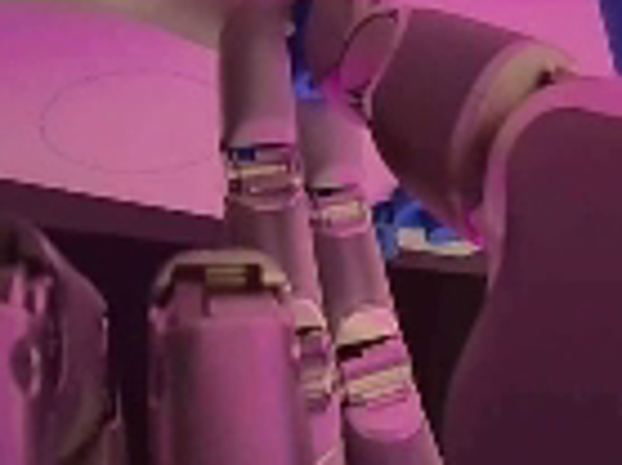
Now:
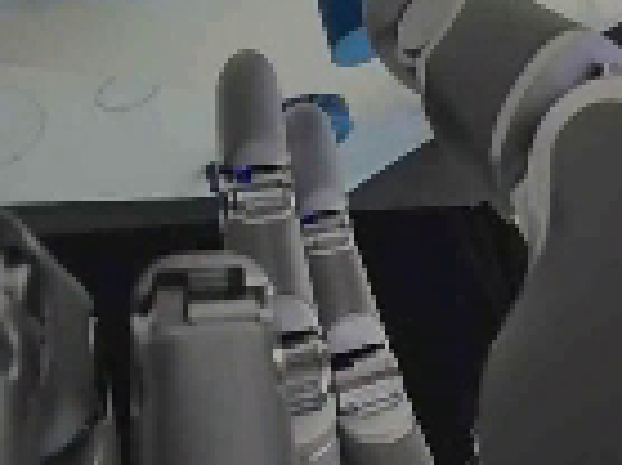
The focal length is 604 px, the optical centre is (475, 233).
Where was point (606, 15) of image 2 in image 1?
out of view
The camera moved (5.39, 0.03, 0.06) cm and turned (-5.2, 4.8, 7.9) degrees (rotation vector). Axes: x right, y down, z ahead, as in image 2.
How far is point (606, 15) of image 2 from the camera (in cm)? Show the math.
Same point in image 1: out of view, so can't triangulate
Estimated depth ≈ 32.2 cm
